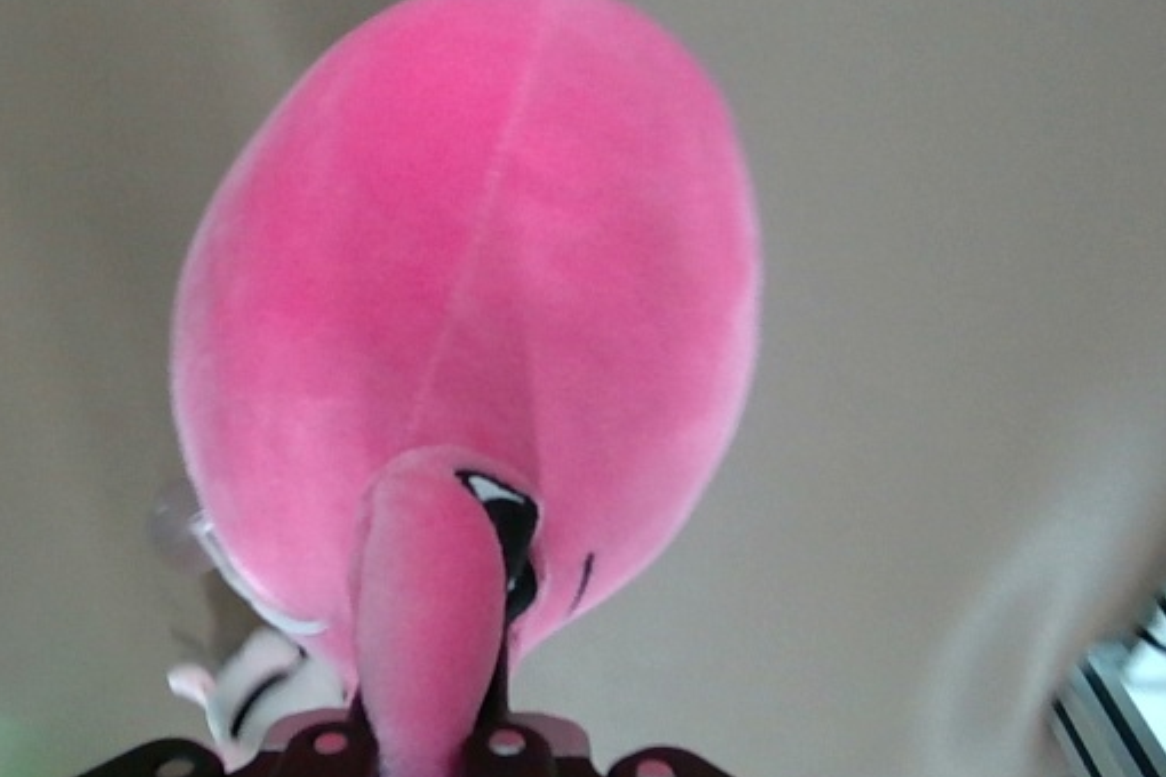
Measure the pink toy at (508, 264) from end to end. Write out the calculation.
Physical span: about 15.4 cm
Opposite edges: (279, 624), (658, 31)
Span in pixels = sqrt((658 - 279)^2 + (624 - 31)^2) = 704 px
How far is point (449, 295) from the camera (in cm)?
17.1
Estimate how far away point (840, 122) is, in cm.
38.6
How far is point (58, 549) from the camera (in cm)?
58.1
